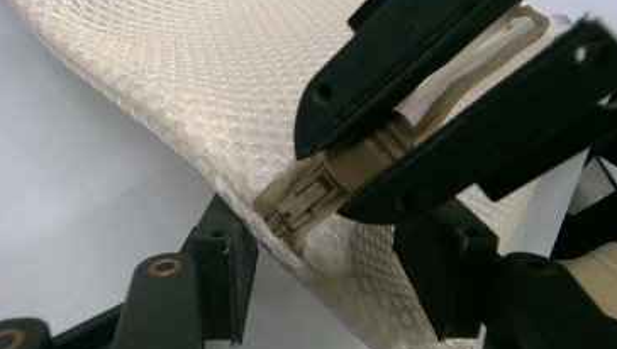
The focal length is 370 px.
Which one is deeper in the image, point [173, 217] or point [405, 265]?
point [173, 217]
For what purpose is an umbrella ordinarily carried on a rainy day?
An umbrella is carried to keep a person dry in the rain.
Give me the range from the camera to the zipper slider located at [312, 193]. In metres, please.
0.071
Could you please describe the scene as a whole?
A cream-coloured mesh item with a zipper extends across a plain, pale surface. Black gripper fingers reach in from the upper right to the beige zipper slider, while other black mechanical parts are visible along the lower part of the view.
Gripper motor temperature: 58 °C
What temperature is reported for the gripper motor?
58 °C
Checking: how far is point [334, 73] from the zipper slider located at [312, 193]? In metres, please.
0.024
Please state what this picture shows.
The picture shows black gripper fingers at a beige zipper slider on a cream-coloured mesh fabric item.
